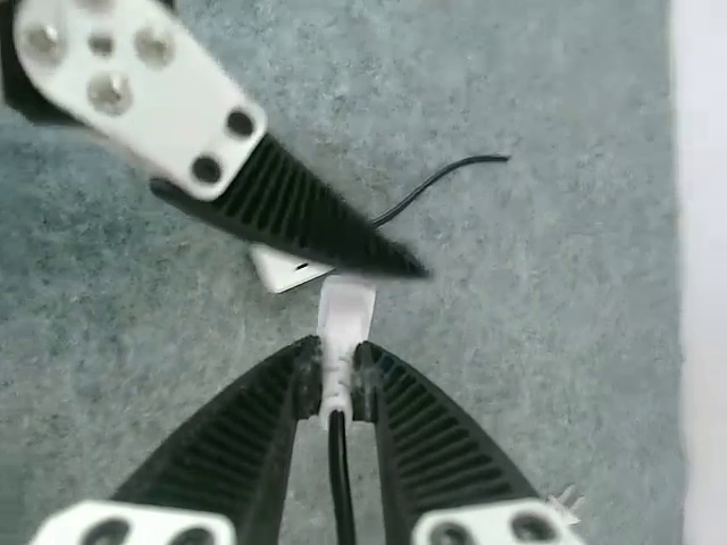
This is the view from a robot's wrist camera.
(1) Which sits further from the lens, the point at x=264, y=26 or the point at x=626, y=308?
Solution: The point at x=626, y=308
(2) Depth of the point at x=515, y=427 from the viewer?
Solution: Approximately 37.6 cm
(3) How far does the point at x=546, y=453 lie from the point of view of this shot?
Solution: Approximately 39.0 cm
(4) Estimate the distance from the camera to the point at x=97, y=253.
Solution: Approximately 25.9 cm
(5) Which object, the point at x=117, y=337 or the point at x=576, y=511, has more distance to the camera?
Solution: The point at x=576, y=511
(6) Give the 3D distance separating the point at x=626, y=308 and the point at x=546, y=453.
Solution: Approximately 13.2 cm
